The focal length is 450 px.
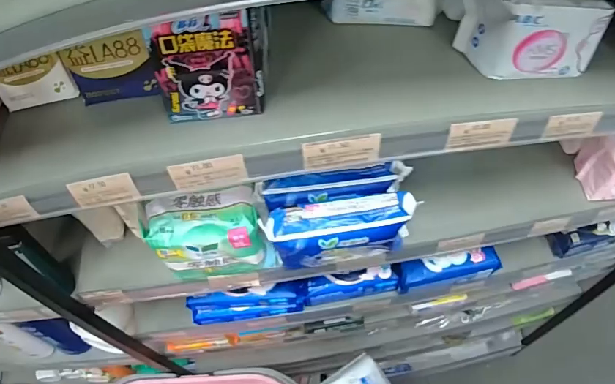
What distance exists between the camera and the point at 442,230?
48.2 centimetres

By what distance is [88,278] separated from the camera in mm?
490

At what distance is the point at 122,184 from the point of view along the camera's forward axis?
1.032 ft

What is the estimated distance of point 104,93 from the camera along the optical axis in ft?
1.161

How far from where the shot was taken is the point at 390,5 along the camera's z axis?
37.6cm

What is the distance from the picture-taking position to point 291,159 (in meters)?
0.330

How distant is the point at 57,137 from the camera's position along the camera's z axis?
35.4 centimetres

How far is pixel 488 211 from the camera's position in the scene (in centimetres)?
49.1
